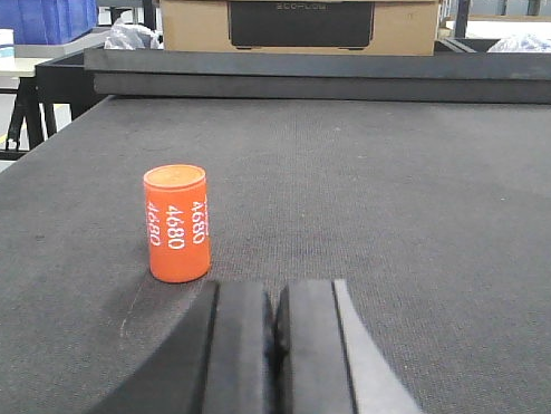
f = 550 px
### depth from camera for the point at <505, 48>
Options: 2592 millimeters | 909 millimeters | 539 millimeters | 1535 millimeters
1535 millimeters

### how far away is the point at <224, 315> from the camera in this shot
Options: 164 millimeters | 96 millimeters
96 millimeters

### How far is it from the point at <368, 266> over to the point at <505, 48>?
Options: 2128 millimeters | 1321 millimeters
1321 millimeters

